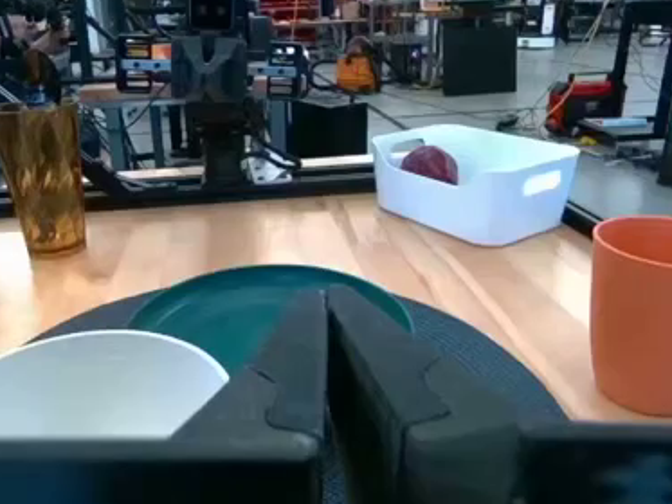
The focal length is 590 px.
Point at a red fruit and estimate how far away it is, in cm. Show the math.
Location: (427, 161)
Edge pixels: (408, 154), (456, 169)
Apparent size = √((456 − 408)² + (169 − 154)²) = 50 px
Actual size ≈ 6.0 cm
Distance = focal length × actual size ÷ apparent size = 590 × 6.0 ÷ 50 = 70.8 cm
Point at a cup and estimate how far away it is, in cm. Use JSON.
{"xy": [647, 285], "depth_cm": 31.0}
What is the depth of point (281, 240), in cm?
62.4
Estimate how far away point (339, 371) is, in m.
0.086
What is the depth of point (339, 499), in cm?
28.4
